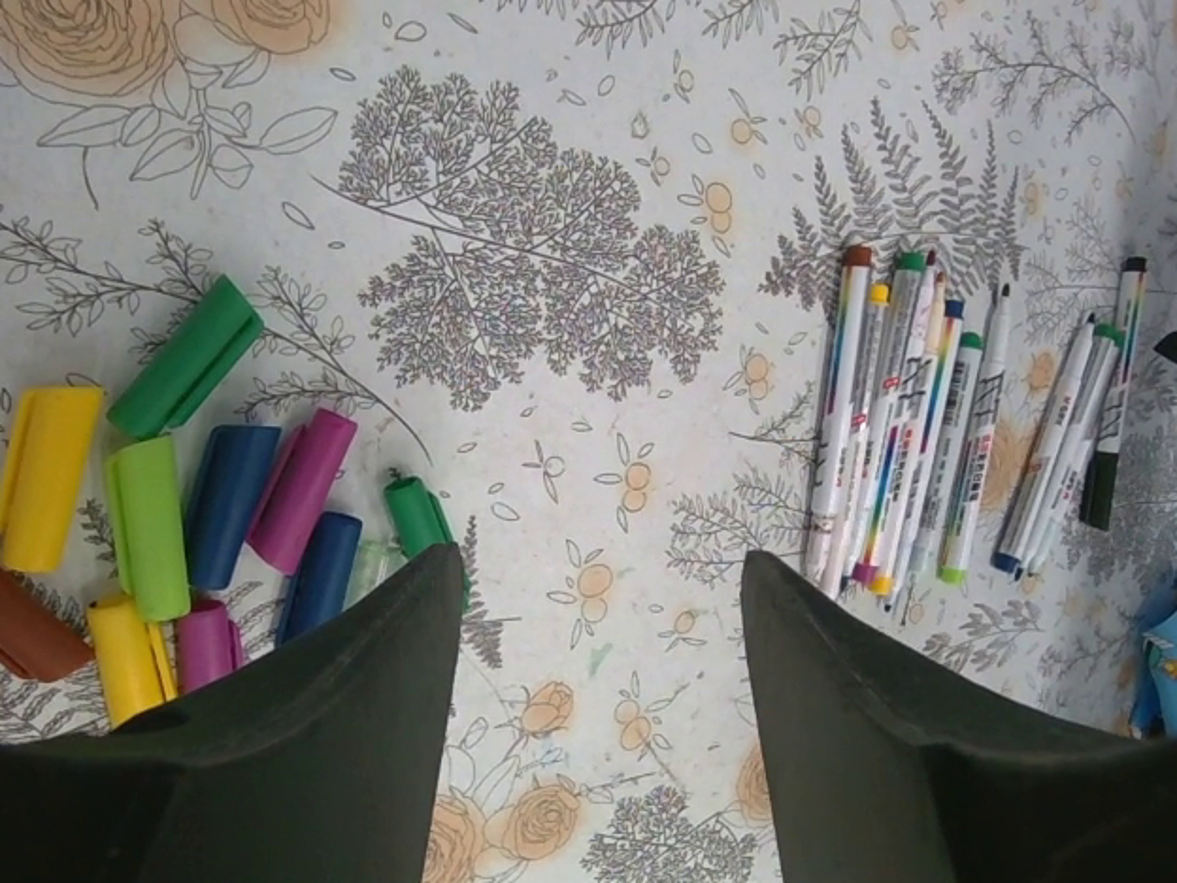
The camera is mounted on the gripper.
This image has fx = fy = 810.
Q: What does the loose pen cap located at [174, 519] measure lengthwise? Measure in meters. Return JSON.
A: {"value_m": 0.041}
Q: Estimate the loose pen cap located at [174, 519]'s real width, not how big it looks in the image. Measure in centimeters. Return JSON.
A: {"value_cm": 1.5}
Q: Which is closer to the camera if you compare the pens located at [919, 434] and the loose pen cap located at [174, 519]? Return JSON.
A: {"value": "loose pen cap"}
